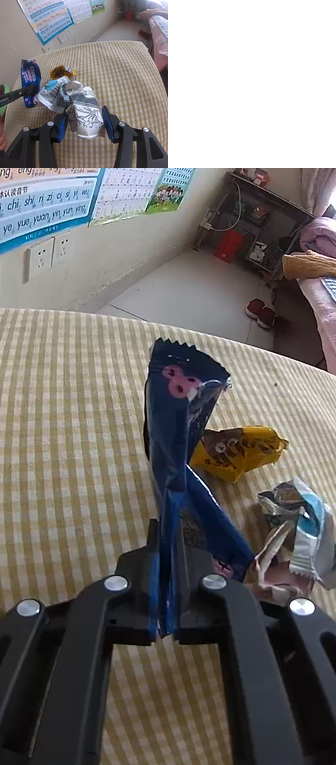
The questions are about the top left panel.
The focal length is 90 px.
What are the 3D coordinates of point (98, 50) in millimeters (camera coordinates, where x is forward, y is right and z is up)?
(259, 48, 110)

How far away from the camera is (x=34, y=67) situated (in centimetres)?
18.4

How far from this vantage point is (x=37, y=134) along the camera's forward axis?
62 mm

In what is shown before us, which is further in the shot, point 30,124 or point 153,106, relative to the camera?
point 30,124

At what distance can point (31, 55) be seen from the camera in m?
0.517

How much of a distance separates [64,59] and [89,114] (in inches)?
9.28

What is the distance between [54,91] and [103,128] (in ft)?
0.324

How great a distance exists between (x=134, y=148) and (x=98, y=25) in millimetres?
1348

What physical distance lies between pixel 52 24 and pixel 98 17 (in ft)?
2.616

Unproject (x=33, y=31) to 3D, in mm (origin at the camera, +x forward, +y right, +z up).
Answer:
(443, -362, 381)

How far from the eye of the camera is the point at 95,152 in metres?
0.116

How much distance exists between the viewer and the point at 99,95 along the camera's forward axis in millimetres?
176

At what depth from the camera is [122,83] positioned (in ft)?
0.582

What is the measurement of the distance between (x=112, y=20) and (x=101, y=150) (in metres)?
1.921

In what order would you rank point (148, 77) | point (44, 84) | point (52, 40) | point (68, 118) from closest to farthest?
point (68, 118) < point (148, 77) < point (44, 84) < point (52, 40)

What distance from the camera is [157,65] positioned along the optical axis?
0.224 metres

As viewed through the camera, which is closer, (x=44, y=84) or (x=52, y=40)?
(x=44, y=84)

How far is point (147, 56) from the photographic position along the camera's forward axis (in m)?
0.198

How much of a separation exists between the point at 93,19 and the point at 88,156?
1268 millimetres

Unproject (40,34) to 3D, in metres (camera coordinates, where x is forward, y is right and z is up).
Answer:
(0.503, -0.330, 0.373)

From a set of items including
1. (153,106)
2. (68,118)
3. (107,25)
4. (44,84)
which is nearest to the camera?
(68,118)

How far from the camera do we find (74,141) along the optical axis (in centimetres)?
13.7
